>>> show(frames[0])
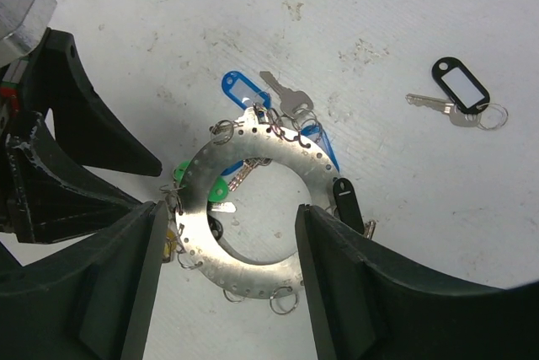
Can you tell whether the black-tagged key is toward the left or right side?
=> right
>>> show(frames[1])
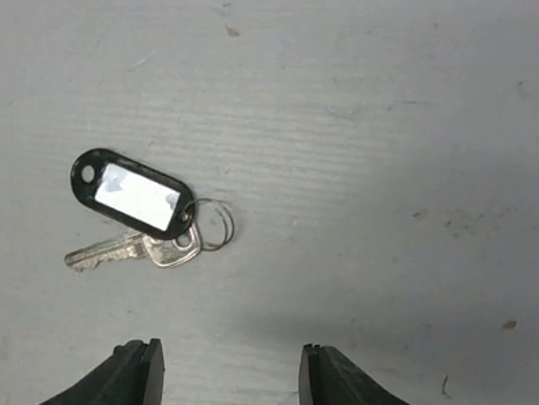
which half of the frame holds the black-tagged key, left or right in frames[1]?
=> left
